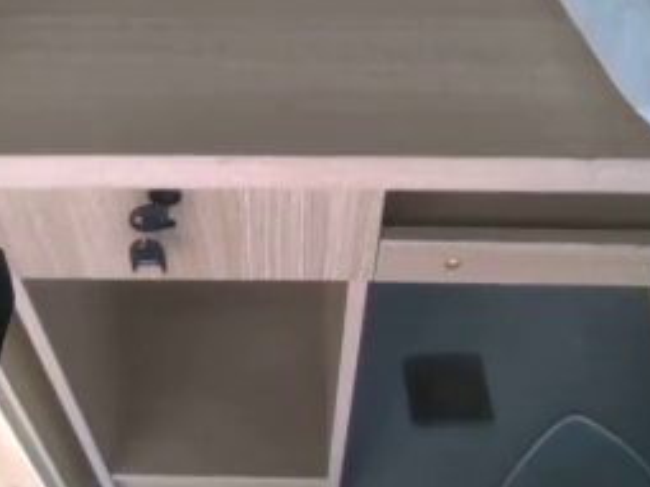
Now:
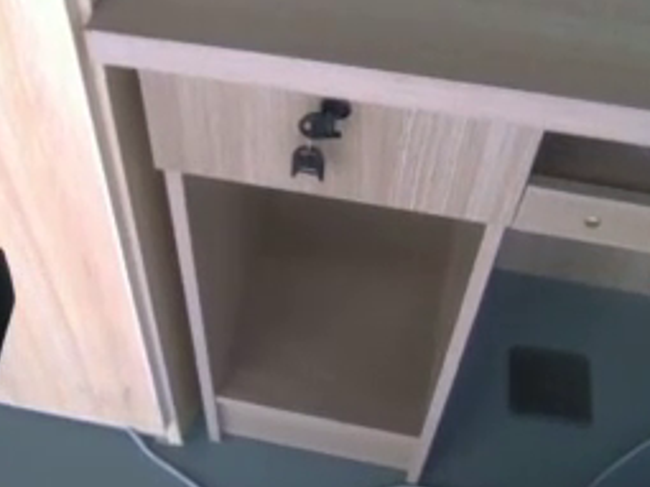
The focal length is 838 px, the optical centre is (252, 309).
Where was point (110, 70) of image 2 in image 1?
out of view
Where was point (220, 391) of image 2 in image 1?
[115, 469]
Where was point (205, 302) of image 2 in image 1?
[78, 389]
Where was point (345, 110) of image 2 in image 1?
[175, 198]
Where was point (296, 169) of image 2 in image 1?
[136, 262]
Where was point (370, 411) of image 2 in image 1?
[274, 461]
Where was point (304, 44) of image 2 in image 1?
[117, 137]
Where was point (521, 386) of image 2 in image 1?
[419, 396]
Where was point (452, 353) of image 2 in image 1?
[341, 399]
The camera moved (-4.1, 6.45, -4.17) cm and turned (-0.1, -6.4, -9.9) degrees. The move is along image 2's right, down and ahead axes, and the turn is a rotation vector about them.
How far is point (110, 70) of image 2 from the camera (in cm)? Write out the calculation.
Same point in image 1: out of view, so can't triangulate
Depth by eye ≈ 62.7 cm
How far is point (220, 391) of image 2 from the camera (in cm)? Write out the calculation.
Same point in image 1: (115, 469)
Lens distortion: small
Corrected for the turn = (115, 469) rotated by (0.1, 6.4, 9.9) degrees = (184, 448)
Parallax in y = 448 − 391 = 57 px
Pixels from centre = 448 − 309 = 139 px
Depth = (focal length × move down − pixels from centre × move ahead) ÷ parallax = (838 × 6.45 − 139 × (-4.17)) ÷ 57 = (5405.1 − (-579.63)) ÷ 57 = 5984.73 ÷ 57 = 105.0 cm
